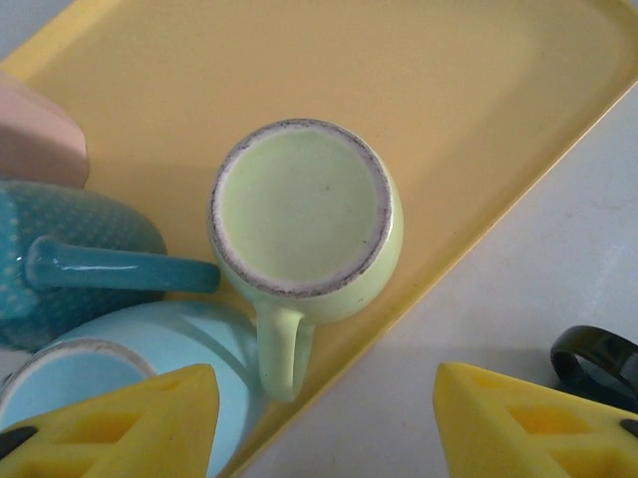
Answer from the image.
The horizontal and vertical correction to target the tray near (478, 100) is 9 cm right and 5 cm up.
The picture puts the tray near (478, 100) at a depth of 23 cm.
